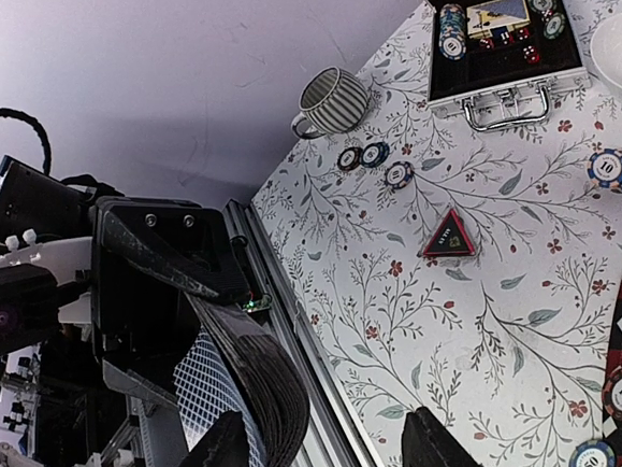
Operator: Find the distance between the spot at (222, 465) and the camera.
Robot: 7.2 cm.
Operator: From the camera's point of view, is the spot at (521, 64) more than 69 cm away?
Robot: Nope.
Operator: Estimate how far the spot at (521, 64) lies from the spot at (418, 277) in the physical scene.
Robot: 28.9 cm.
Operator: Do you think the spot at (418, 277) or the spot at (101, 39) is closer to the camera?
Robot: The spot at (418, 277).
Operator: Distance of the spot at (321, 213) from camera < 130 cm?
Robot: Yep.
Operator: In terms of distance from the camera, does the spot at (514, 429) exceed the spot at (372, 254)?
Robot: Nope.
Operator: Straight-line distance, the spot at (321, 213) to the spot at (222, 465)?
Robot: 47.1 cm.
